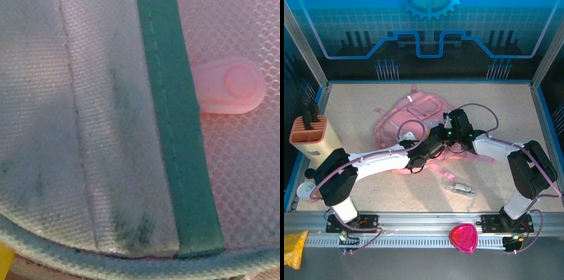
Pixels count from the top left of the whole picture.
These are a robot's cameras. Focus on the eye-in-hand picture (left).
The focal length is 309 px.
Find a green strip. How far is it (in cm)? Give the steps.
Location: (169, 91)
Endpoints: (153, 96), (194, 89)
Size in pixels = √((194 − 153)² + (96 − 89)²) = 42 px
Physical size ≈ 1.2 cm
Distance = focal length × physical size ÷ size in pixels = 309 × 1.2 ÷ 42 = 8.8 cm
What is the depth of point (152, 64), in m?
0.086
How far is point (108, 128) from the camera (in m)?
0.086
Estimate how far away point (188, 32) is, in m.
0.093
